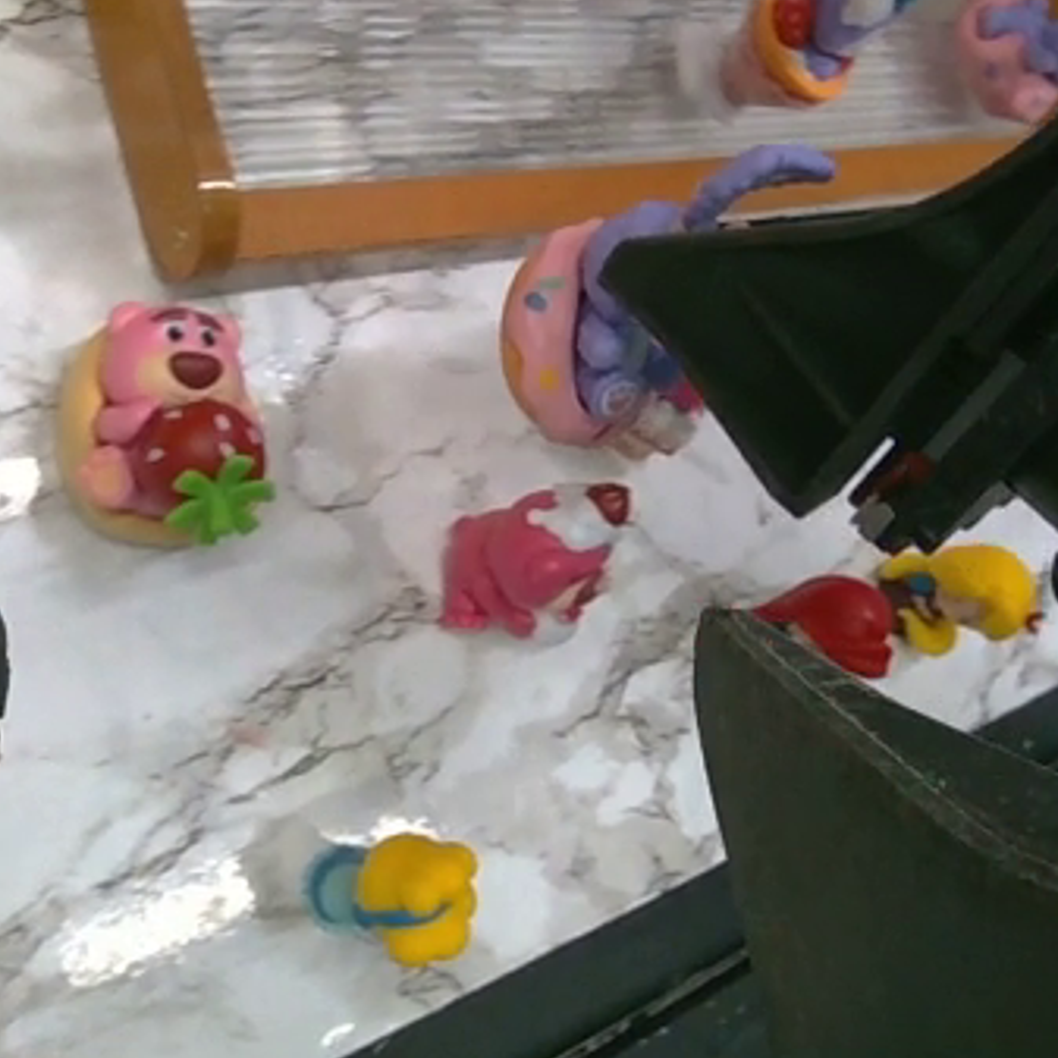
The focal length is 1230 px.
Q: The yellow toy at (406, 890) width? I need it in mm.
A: 29 mm
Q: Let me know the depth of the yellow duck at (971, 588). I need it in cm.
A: 44.5 cm
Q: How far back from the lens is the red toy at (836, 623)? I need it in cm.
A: 40.5 cm
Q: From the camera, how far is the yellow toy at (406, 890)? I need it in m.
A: 0.300 m
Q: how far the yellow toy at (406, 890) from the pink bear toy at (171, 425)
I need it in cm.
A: 12.6 cm
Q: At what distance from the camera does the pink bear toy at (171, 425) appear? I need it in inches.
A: 11.5 in
